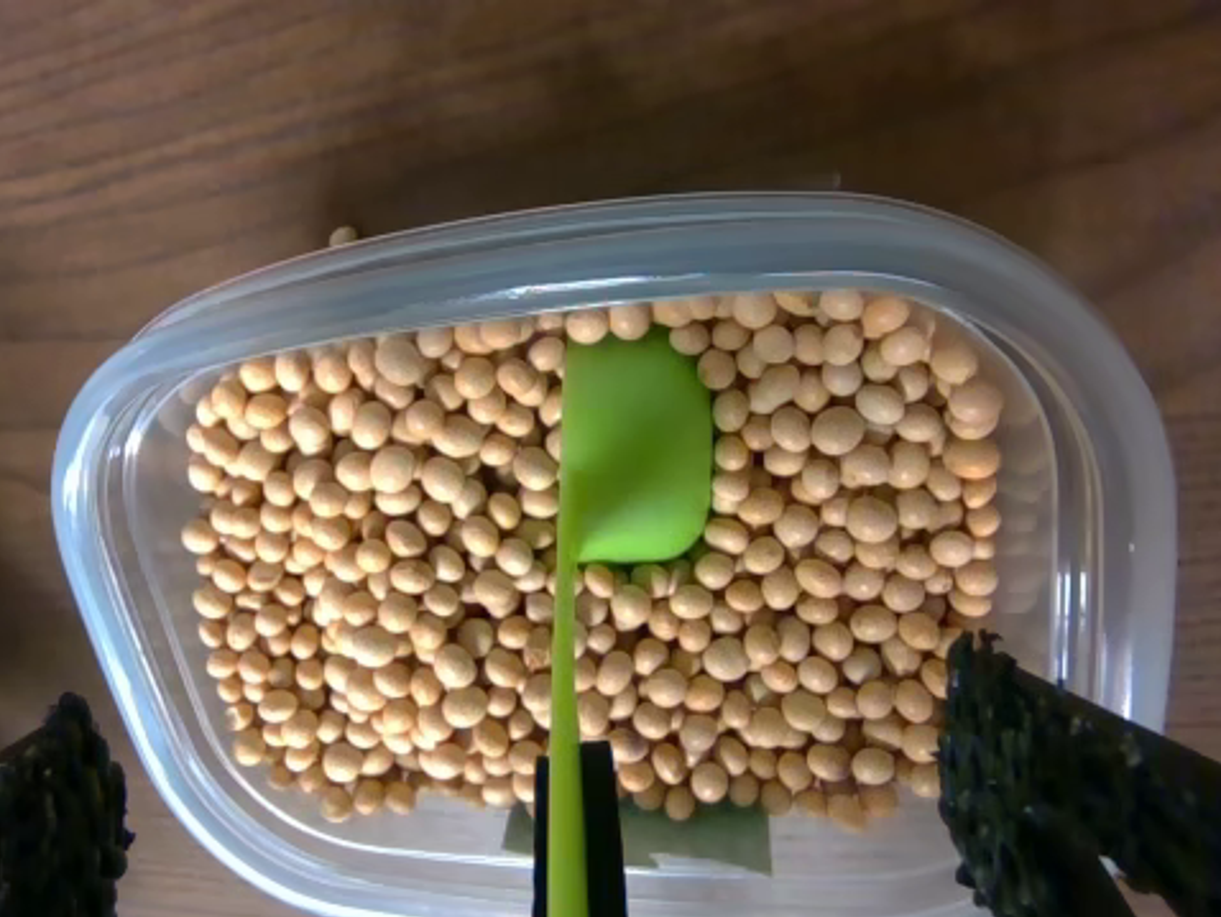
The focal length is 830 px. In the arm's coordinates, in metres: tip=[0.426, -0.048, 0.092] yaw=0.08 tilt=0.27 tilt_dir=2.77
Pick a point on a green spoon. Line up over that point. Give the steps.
Green spoon: at (639, 430)
Going straight down, the gripper lands at: (571, 572)
Offset right in the image ≈ 0.010 m
Offset up in the image ≈ 0.025 m
Image right, in the arm's axes = (cos(yaw), sin(yaw)) = (cos(0.08), sin(0.08)) = (0.997, 0.080)
Image up, in the arm's axes = (-sin(yaw), cos(yaw)) = (-0.080, 0.997)
Move = offset right * image right + offset up * image up = 0.010 * (0.997, 0.080) + 0.025 * (-0.080, 0.997) = (0.008, 0.026) m
Goal = tip + move = (0.426, -0.048) + (0.008, 0.026) = (0.434, -0.022) m
Length of the move = sqrt(0.008^2 + 0.026^2) = 0.027 m
Lined up already (within 0.02 m)? 0.027 >= 0.02, so no
